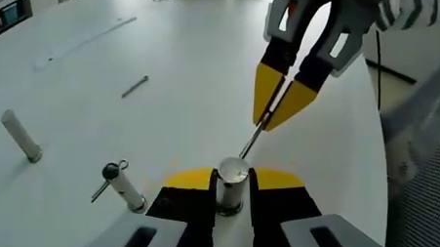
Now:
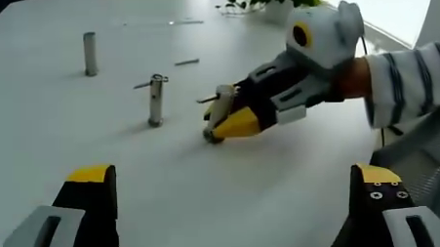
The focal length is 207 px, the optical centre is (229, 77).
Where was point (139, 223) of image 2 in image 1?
out of view
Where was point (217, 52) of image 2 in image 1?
[164, 53]
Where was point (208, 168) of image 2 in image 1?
[229, 234]
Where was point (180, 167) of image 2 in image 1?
out of view
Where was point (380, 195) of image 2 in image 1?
on the gripper
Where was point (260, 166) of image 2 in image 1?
hidden
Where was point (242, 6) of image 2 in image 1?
out of view
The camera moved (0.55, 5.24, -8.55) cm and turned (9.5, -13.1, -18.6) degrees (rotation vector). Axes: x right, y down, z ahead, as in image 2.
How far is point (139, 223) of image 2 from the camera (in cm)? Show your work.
Same point in image 1: out of view, so can't triangulate
Depth ≈ 12.6 cm
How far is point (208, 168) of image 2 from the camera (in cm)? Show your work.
Same point in image 1: (229, 234)
Lens distortion: too large to triangulate
Depth ≈ 19.7 cm
